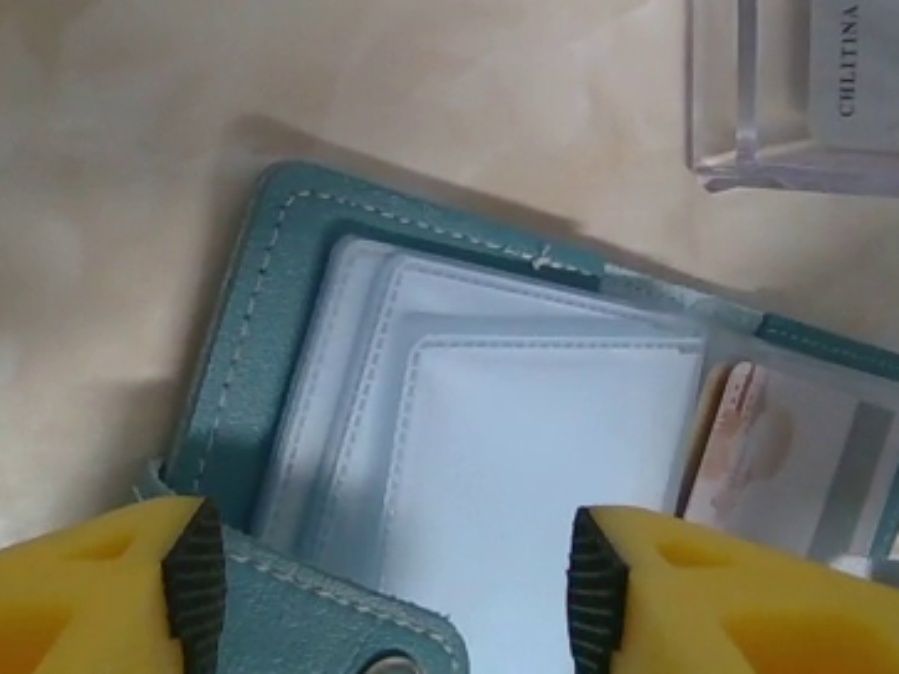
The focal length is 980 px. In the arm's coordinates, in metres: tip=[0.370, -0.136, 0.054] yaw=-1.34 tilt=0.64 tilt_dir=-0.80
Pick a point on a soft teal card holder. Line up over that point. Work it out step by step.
Soft teal card holder: at (303, 630)
Where the gripper would land: (261, 440)
Offset right in the image ≈ -0.001 m
Offset up in the image ≈ -0.017 m
Image right, in the arm's axes = (cos(yaw), sin(yaw)) = (cos(-1.34), sin(-1.34)) = (0.229, -0.973)
Image up, in the arm's axes = (-sin(yaw), cos(yaw)) = (0.973, 0.229)
Move = offset right * image right + offset up * image up = -0.001 * (0.229, -0.973) + (-0.017) * (0.973, 0.229) = (-0.017, -0.003) m
New position = tip + move = (0.370, -0.136) + (-0.017, -0.003) = (0.353, -0.139) m
Length of the move = sqrt((-0.017)^2 + (-0.003)^2) = 0.017 m
Lined up already (within 0.02 m)? 0.017 < 0.02, so yes
